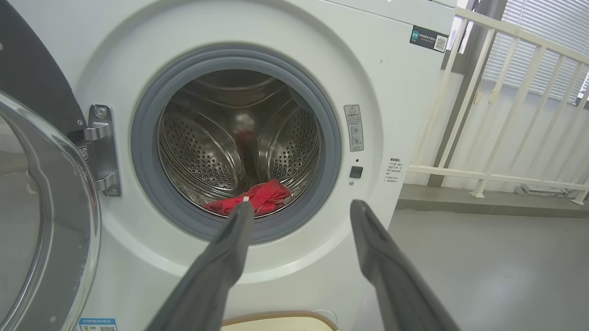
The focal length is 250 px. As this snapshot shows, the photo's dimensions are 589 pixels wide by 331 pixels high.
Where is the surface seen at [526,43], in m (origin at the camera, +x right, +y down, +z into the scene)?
(1.294, -0.681, 1.308)

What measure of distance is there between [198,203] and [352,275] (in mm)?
348

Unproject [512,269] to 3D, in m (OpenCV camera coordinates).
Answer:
(0.937, 0.446, 1.014)

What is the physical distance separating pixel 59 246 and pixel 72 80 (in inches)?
8.13

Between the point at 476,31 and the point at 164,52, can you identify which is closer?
the point at 164,52

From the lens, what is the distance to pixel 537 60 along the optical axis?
4.384 ft

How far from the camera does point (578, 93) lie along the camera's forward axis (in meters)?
1.46

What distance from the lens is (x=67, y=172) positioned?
0.22m

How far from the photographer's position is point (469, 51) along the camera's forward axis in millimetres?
1342

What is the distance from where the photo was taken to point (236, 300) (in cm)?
48.6

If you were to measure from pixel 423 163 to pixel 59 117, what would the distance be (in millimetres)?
1692

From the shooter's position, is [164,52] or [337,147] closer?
[164,52]

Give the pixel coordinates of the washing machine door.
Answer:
(23, 65)

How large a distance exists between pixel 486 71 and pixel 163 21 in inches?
65.87

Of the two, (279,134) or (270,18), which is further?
(279,134)

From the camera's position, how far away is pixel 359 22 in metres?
0.35

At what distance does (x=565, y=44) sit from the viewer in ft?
4.38

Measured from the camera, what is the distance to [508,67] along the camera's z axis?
4.454ft
